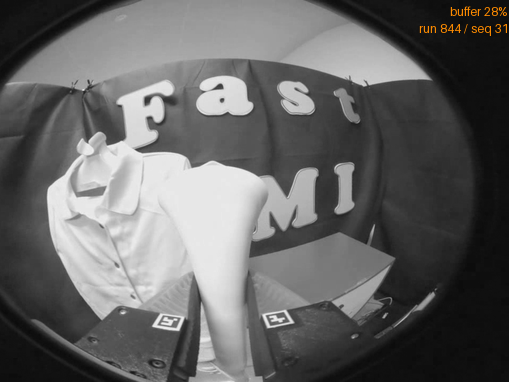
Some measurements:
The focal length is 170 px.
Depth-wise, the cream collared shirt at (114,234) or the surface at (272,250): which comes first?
The cream collared shirt at (114,234).
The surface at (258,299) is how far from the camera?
85 millimeters.
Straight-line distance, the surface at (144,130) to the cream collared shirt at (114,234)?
532 millimeters.
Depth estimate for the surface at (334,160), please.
789 millimeters.
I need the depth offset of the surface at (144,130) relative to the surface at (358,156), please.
-283 millimeters.
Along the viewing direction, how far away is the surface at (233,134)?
646 millimeters.
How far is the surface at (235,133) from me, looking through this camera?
648 millimeters.
